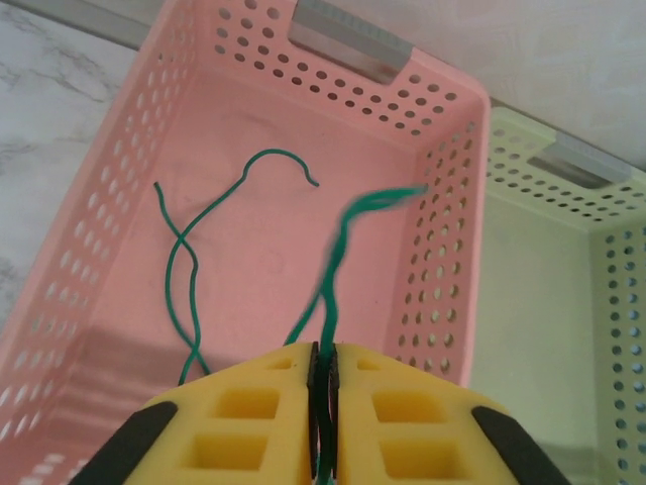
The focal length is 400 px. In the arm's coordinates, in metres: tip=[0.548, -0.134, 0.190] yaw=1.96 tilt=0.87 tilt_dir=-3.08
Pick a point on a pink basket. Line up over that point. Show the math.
Pink basket: pixel (218, 90)
Where the gripper would land: (325, 365)
Offset right in the picture ≈ -0.025 m
Offset up in the picture ≈ 0.193 m
Picture right, in the arm's axes = (cos(yaw), sin(yaw)) = (cos(1.96), sin(1.96)) = (-0.379, 0.925)
Picture up, in the arm's axes = (-sin(yaw), cos(yaw)) = (-0.925, -0.379)
Move = offset right × picture right + offset up × picture up = -0.025 × (-0.379, 0.925) + 0.193 × (-0.925, -0.379) = (-0.169, -0.096) m
New position = tip + move = (0.548, -0.134) + (-0.169, -0.096) = (0.379, -0.230) m
Distance to move = √((-0.169)² + (-0.096)²) = 0.194 m
Lined up before the move (within 0.02 m)? 0.194 ≥ 0.02, so no
